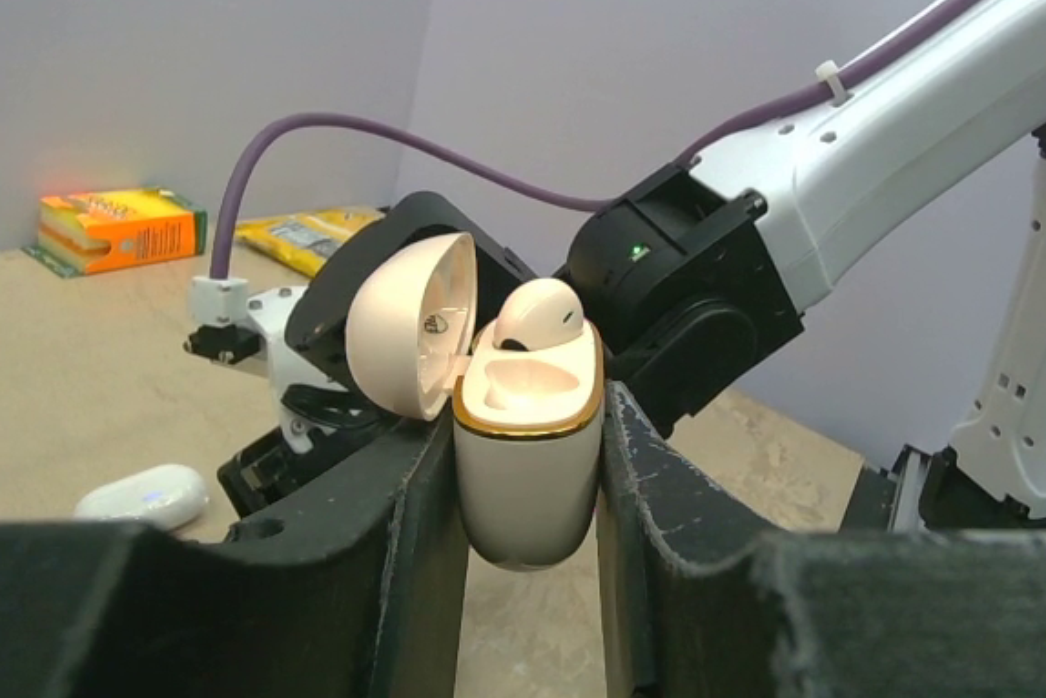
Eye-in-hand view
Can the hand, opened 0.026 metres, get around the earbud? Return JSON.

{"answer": true}

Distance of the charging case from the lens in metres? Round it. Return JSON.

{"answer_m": 0.10}

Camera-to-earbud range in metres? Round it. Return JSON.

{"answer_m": 0.12}

